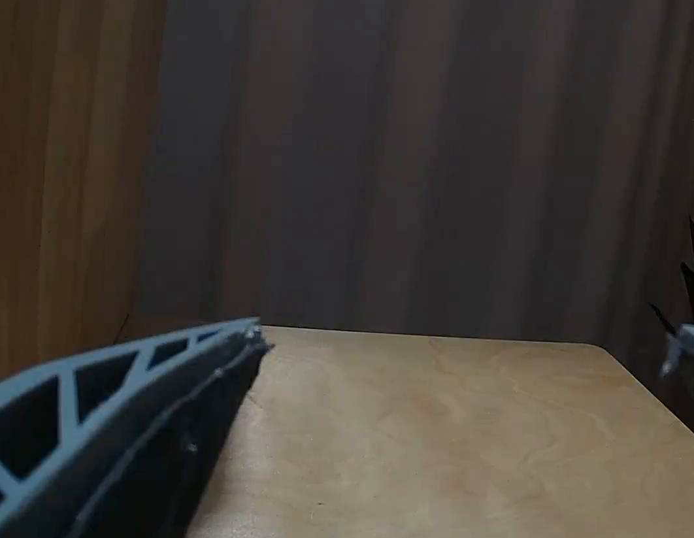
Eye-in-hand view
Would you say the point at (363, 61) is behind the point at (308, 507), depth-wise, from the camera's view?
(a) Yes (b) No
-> a
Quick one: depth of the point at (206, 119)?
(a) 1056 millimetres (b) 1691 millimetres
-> a
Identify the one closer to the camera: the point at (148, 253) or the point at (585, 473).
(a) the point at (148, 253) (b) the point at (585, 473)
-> b
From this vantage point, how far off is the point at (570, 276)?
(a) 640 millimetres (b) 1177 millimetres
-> b
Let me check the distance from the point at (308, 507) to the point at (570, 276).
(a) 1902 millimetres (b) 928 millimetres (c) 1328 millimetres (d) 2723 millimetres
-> b
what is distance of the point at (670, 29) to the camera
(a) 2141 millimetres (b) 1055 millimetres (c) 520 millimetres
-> b
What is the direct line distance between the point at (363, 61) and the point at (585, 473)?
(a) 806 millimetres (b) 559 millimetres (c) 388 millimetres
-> a
